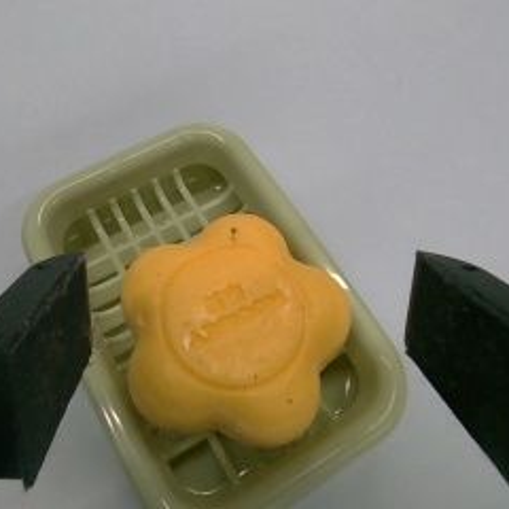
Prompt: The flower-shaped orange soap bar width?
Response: 5.8 cm

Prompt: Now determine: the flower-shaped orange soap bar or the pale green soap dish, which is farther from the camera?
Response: The pale green soap dish

